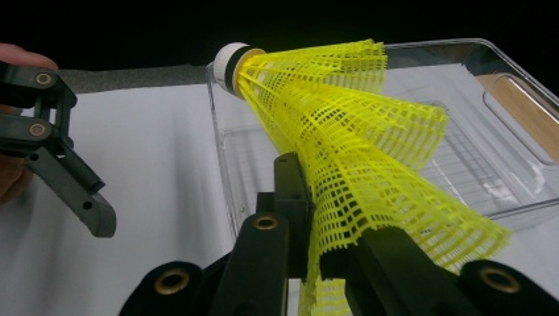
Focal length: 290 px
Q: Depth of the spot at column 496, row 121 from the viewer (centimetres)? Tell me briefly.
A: 31.1 cm.
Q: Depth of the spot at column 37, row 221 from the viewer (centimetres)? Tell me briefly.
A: 20.5 cm.
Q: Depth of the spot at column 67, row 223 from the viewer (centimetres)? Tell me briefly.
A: 20.7 cm.
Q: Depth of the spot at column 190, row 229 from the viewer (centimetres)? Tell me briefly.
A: 21.2 cm.
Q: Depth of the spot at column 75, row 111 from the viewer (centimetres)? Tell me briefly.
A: 26.8 cm.
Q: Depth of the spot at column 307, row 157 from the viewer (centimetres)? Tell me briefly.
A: 9.6 cm.
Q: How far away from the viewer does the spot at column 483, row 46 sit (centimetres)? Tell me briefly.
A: Roughly 26.1 cm from the viewpoint.
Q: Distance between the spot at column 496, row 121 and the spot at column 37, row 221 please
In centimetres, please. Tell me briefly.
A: Roughly 43.4 cm in a straight line.
